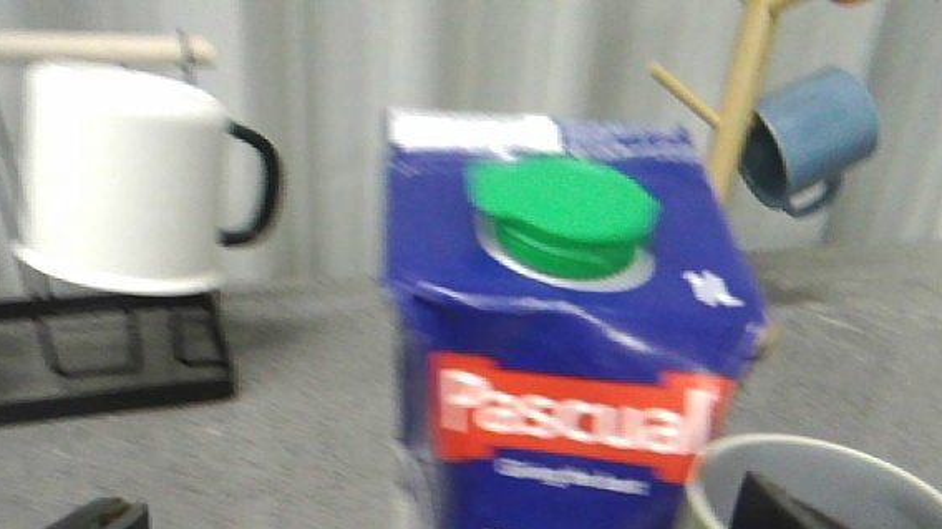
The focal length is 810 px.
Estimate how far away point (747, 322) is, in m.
0.144
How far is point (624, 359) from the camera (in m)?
0.145
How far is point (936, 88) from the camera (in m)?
0.753
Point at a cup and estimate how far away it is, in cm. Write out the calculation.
Pixel: (126, 148)
Edges: (24, 171), (277, 191)
Size in the image = sqrt((277 - 24)**2 + (191 - 171)**2) = 254 px
Physical size ~ 12.2 cm
Depth = focal length * physical size / size in the image = 810 * 12.2 / 254 = 38.9 cm
